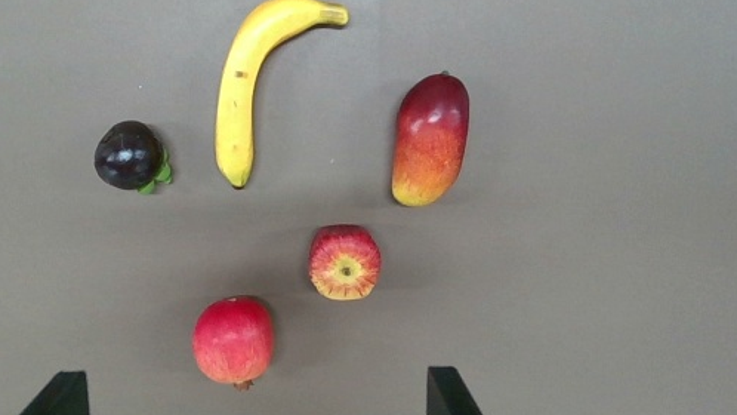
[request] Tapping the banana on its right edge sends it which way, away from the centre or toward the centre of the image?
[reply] away from the centre
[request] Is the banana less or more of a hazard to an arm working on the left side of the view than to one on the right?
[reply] more
